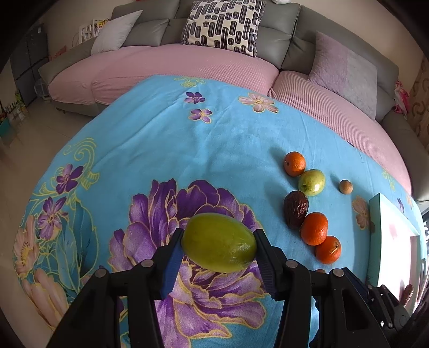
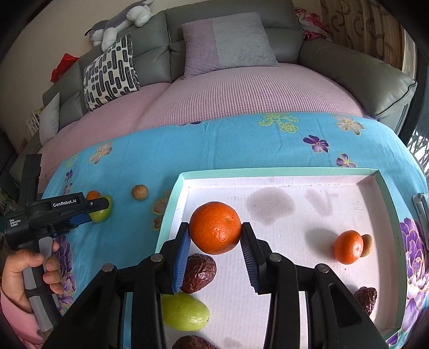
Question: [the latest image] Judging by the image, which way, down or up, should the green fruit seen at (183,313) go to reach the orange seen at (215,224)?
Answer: up

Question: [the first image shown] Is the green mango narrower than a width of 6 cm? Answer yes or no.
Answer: yes

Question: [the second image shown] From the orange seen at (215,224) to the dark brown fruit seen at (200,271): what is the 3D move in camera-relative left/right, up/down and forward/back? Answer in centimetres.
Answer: left: 1.3, down: 5.1, forward: 2.6

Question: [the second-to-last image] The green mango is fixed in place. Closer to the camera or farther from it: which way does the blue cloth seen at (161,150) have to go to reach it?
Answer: closer

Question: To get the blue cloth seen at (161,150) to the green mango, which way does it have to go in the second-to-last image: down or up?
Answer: down

